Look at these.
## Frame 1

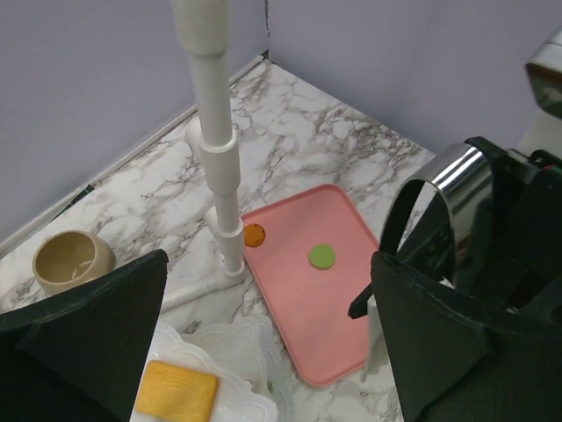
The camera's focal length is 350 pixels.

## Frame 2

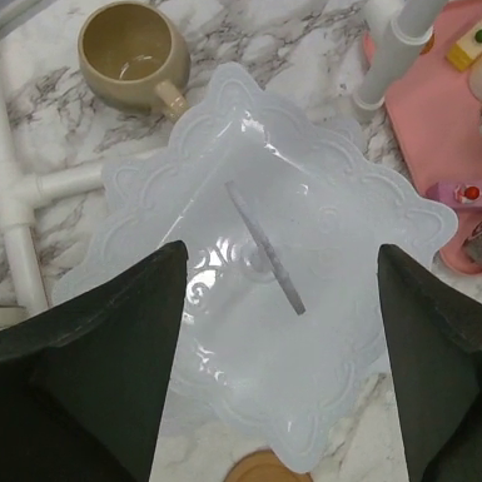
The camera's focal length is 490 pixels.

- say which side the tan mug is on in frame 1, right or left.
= left
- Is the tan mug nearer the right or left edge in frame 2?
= left
